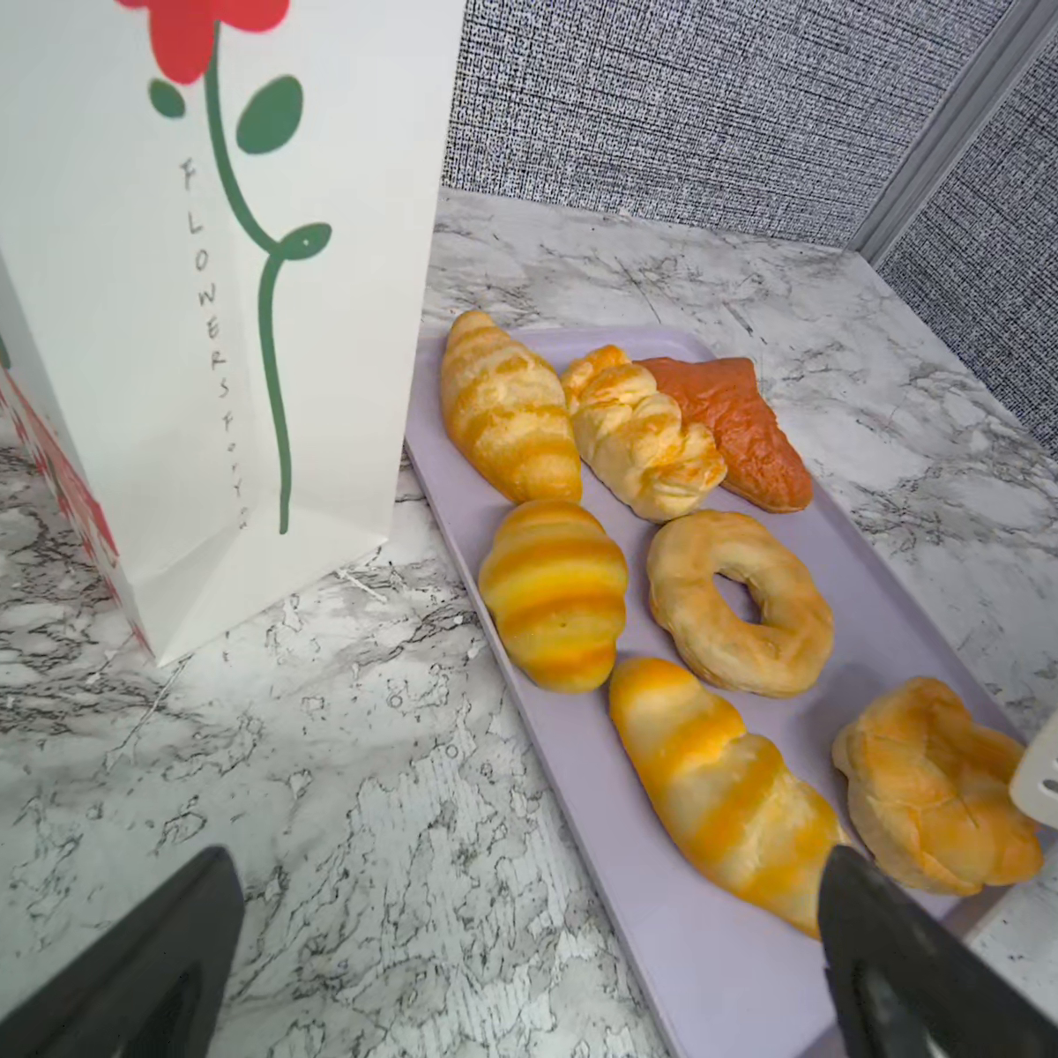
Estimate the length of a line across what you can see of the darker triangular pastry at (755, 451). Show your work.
Physical span: about 11.0 cm
Edge pixels: (696, 362), (795, 511)
Apparent span = sqrt((795 - 696)^2 + (511 - 362)^2) = 179 px
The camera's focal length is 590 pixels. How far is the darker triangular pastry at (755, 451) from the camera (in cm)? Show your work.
Distance = focal length * physical span / apparent span = 590 * 11.0 / 179 = 36.3 cm
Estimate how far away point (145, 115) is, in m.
0.113
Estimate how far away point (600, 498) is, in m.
0.352
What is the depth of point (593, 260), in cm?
51.7
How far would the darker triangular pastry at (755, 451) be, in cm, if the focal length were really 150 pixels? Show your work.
Distance = focal length * physical span / apparent span = 150 * 11.0 / 179 = 9.2 cm
